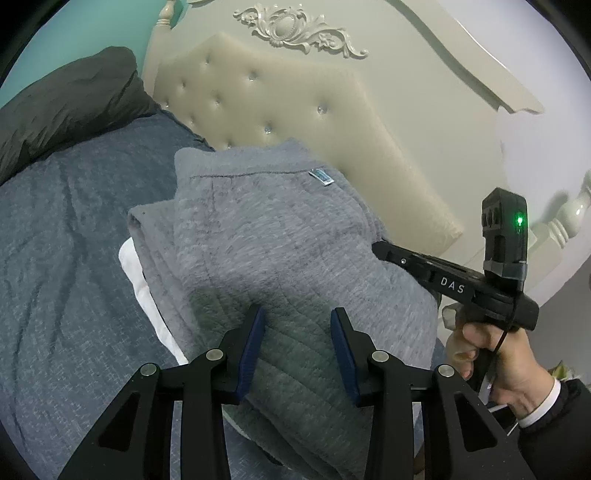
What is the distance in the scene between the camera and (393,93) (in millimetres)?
295

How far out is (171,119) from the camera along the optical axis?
573mm

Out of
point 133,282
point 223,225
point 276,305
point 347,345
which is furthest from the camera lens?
point 133,282

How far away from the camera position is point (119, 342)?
0.235m

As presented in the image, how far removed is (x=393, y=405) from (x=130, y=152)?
68.7cm

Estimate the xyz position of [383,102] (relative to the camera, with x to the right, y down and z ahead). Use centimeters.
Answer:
(15.4, -26.1, 31.3)

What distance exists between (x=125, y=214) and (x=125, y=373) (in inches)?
11.79

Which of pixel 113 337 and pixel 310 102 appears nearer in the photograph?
pixel 113 337

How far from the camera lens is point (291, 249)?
0.528ft

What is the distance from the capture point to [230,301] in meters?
0.132

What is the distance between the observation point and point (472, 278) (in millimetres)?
131

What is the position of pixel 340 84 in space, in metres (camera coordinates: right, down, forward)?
(0.082, -0.304, 0.327)

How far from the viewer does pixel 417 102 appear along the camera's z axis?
0.919ft

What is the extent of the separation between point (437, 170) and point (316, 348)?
1.208ft

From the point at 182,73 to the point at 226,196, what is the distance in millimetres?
665

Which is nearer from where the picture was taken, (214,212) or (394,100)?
(214,212)

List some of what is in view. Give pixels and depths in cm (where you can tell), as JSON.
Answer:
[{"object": "blue bedspread", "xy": [67, 236]}, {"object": "small blue label", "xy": [322, 178], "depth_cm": 21.3}, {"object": "cream tufted headboard", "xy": [281, 111], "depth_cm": 41.0}, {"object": "folded grey quilted garment", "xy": [273, 236], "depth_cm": 16.3}, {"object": "dark grey pillow", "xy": [67, 107]}]

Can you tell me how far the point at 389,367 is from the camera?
69 millimetres
